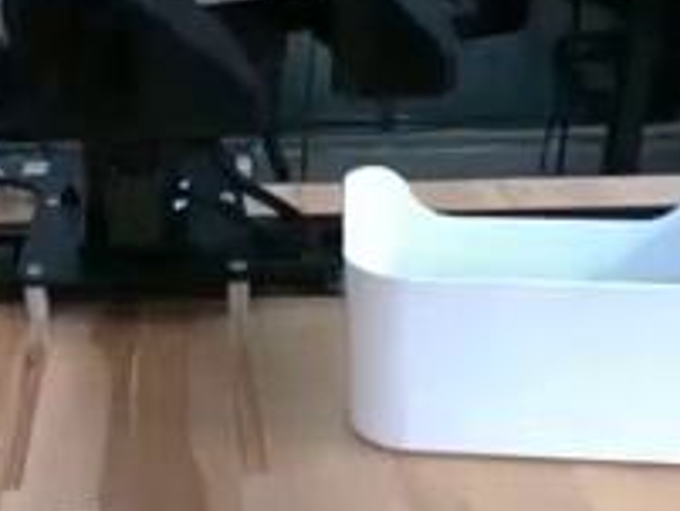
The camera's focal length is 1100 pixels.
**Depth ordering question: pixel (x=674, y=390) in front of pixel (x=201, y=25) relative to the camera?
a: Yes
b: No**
b

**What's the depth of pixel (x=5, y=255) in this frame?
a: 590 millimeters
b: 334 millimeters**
a

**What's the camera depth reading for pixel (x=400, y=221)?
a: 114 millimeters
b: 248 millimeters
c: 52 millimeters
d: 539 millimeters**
d

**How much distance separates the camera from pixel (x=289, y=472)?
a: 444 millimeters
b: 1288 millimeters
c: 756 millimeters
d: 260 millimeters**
a

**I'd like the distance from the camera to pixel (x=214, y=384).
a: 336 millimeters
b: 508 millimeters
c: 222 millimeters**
b

